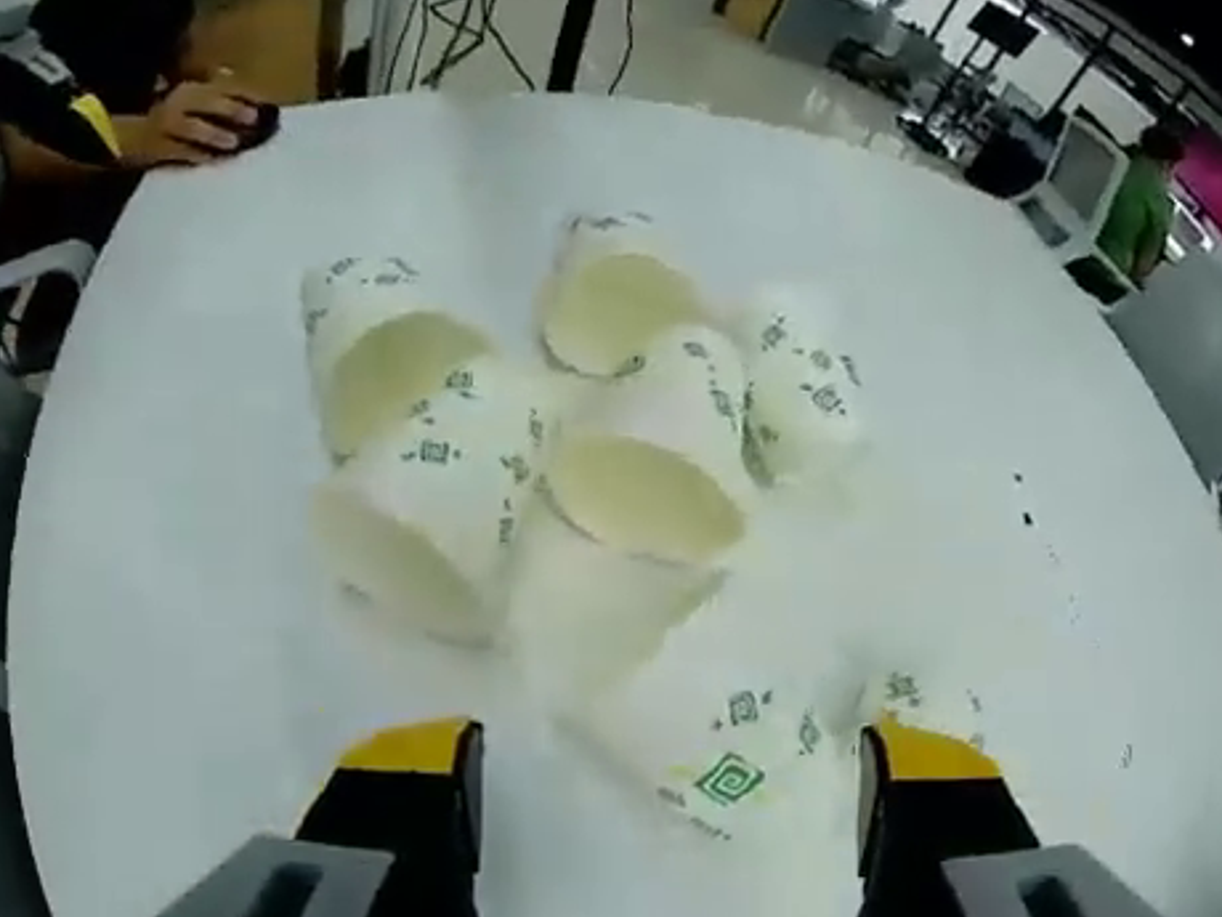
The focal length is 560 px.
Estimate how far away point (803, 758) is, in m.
0.151
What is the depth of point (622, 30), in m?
2.911
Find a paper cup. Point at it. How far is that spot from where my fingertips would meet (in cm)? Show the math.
Where the fingertips would meet: pixel (713, 686), depth ≈ 12.8 cm
Paper cup: pixel (649, 479), depth ≈ 20.4 cm
Forward = object depth - fingertip depth = 20.4 - 12.8 = 7.6 cm
Right of the fingertips ≈ -1.8 cm
Down from the fingertips ≈ -4.8 cm
Distance = √(forward² + right² + down²) = √(7.6² + (-1.8)² + (-4.8)²) = 9.2 cm
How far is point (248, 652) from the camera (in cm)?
15.5
